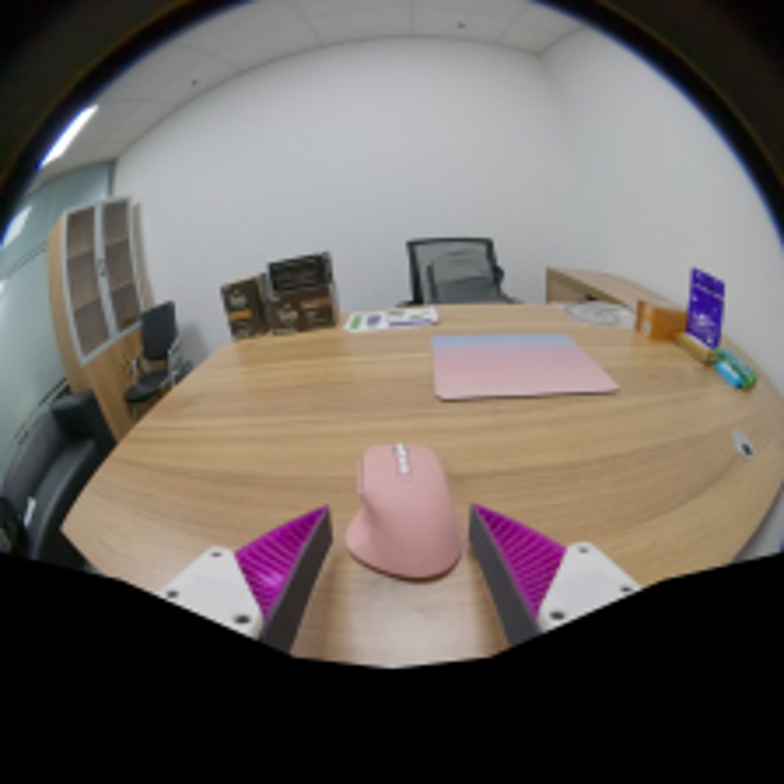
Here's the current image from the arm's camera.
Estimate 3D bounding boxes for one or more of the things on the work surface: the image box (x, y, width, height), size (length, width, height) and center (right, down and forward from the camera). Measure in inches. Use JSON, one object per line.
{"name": "pink computer mouse", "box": [346, 444, 116, 134], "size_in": [4.0, 2.9, 1.7], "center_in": [0.1, 3.2, 8.1]}

